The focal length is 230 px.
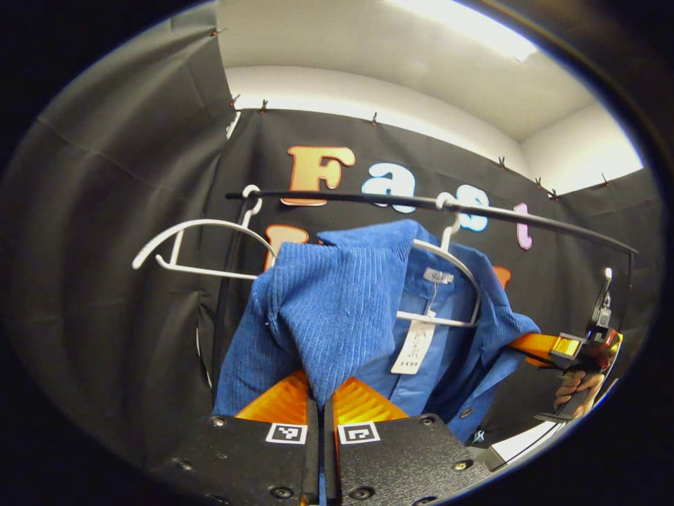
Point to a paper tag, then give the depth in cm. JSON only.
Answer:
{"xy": [415, 347], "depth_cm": 26.4}

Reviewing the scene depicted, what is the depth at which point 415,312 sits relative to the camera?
0.274 meters

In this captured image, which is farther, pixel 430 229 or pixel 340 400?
pixel 430 229

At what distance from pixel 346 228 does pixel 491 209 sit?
1.998 ft

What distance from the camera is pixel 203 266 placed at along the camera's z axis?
80.9 cm

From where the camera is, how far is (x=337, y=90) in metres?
1.038

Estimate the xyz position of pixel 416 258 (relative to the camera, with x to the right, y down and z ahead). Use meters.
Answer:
(0.101, 0.007, 0.271)

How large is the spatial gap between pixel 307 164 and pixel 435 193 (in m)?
0.575

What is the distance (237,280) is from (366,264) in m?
0.819

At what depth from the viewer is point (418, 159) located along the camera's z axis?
0.935m

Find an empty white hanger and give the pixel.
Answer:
(199, 246)

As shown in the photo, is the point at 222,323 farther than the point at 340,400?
Yes

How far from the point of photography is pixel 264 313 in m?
0.154

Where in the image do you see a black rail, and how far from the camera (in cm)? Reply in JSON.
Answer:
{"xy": [437, 204], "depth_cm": 28.5}

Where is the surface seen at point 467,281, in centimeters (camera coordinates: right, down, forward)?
(20.6, 4.9, 30.9)

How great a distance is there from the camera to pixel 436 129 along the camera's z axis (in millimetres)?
1042

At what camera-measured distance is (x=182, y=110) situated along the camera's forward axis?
43.8 centimetres

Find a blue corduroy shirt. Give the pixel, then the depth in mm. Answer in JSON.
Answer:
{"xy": [338, 302], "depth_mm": 150}

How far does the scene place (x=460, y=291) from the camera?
0.307 m

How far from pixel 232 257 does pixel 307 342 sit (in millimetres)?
312

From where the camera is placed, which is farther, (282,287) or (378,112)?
(378,112)
